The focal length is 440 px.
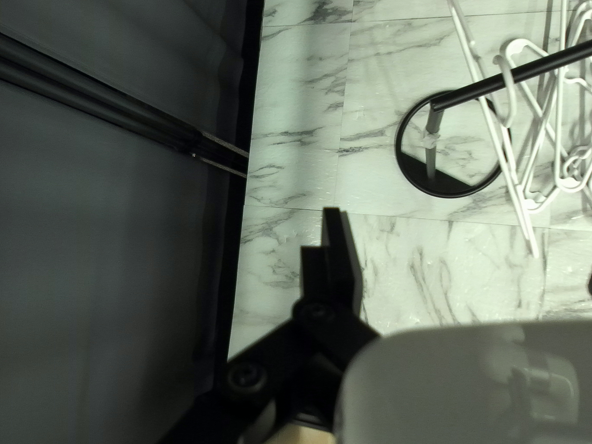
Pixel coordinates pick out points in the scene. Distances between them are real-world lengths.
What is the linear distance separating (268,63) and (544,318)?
581mm

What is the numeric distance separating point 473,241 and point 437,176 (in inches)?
4.26

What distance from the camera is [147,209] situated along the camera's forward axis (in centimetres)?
70.7

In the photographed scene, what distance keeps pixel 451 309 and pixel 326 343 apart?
0.612 metres

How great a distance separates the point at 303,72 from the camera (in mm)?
761

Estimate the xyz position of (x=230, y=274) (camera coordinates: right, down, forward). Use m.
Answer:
(-0.121, 0.095, 0.824)

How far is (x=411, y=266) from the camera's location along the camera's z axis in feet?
2.241

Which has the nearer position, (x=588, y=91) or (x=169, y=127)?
(x=588, y=91)

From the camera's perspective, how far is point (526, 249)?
0.639 metres

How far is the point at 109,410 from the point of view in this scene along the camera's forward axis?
0.637 metres

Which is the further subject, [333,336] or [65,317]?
[65,317]

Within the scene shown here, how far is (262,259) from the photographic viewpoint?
0.752 m

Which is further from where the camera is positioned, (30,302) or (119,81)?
(119,81)

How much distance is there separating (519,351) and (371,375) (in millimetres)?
26

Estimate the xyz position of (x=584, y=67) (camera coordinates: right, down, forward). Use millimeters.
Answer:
(396, -213, 634)

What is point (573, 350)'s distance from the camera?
0.257ft

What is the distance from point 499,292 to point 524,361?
0.625 m

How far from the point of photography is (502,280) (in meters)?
0.644

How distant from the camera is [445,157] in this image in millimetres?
682

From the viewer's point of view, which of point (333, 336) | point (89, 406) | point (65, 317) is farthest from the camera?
point (89, 406)

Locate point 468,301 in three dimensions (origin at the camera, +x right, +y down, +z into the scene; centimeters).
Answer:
(24.9, 11.5, 65.5)

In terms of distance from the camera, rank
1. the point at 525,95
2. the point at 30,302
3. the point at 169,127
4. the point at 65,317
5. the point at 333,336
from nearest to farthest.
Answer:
the point at 333,336
the point at 30,302
the point at 65,317
the point at 525,95
the point at 169,127

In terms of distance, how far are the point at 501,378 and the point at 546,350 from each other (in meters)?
0.012
